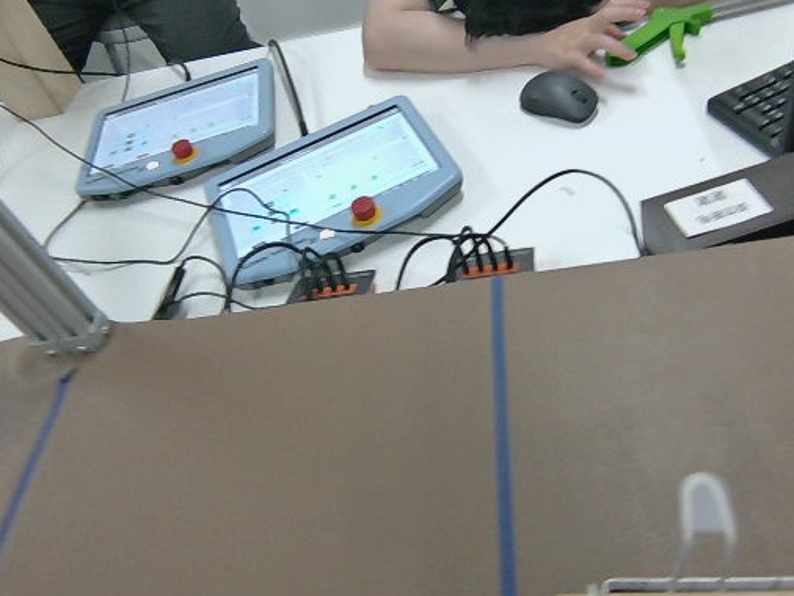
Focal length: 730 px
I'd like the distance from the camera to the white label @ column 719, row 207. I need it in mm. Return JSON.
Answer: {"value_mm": 665}
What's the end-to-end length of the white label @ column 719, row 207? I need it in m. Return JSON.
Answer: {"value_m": 0.080}
